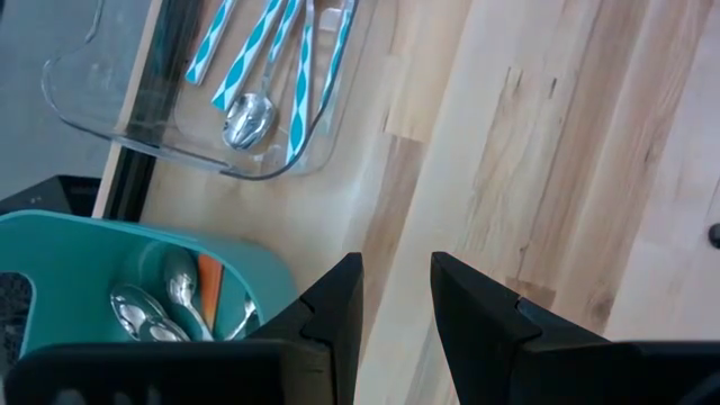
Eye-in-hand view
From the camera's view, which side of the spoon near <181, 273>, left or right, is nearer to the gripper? right
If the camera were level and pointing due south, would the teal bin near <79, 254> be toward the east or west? east
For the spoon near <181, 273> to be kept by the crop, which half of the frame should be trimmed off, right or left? right
